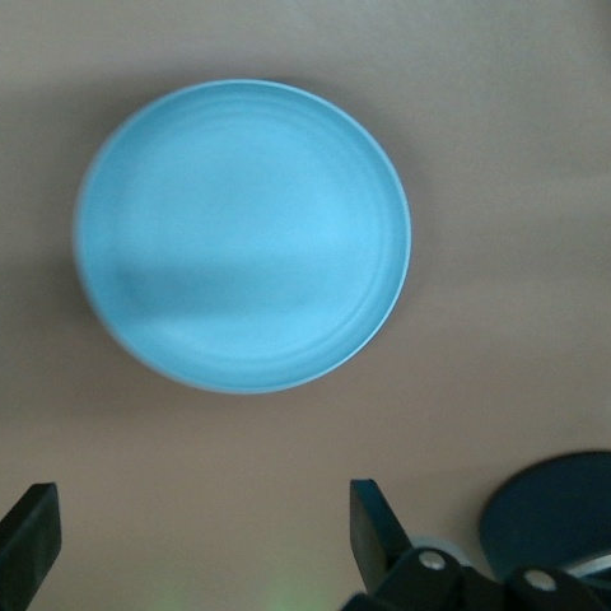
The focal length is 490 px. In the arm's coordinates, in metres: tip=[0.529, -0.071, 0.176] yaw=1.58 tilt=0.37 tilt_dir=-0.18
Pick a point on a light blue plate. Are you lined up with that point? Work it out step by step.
Light blue plate: at (243, 287)
Spot straight below the gripper: (238, 271)
Gap right in the image ~ 0.003 m
Gap up in the image ~ -0.011 m
Image right, in the arm's axes = (cos(yaw), sin(yaw)) = (cos(1.58), sin(1.58)) = (-0.009, 1.000)
Image up, in the arm's axes = (-sin(yaw), cos(yaw)) = (-1.000, -0.009)
Move = gap right * image right + gap up * image up = 0.003 * (-0.009, 1.000) + (-0.011) * (-1.000, -0.009) = (0.011, 0.003) m
New position = tip + move = (0.529, -0.071) + (0.011, 0.003) = (0.540, -0.068) m
Length of the move = sqrt(0.011**2 + 0.003**2) = 0.011 m
Lined up (within 0.02 m)? 0.011 < 0.02, so yes
